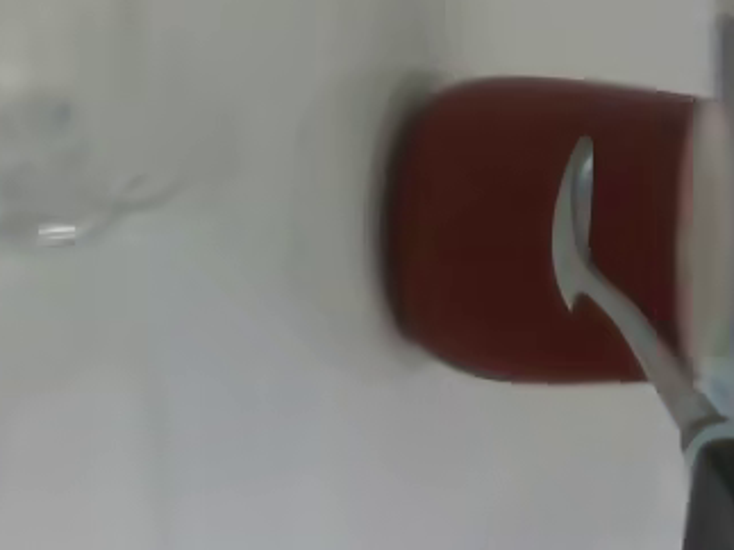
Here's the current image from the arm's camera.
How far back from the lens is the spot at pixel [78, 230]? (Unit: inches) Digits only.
10.7
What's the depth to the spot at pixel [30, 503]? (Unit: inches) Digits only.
10.4
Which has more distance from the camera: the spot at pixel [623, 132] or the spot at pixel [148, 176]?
spot at pixel [623, 132]
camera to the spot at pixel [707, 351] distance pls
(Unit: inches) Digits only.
15.1
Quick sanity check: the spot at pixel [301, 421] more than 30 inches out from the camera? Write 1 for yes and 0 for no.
0
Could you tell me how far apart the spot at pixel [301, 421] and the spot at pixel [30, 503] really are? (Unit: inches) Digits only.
4.5
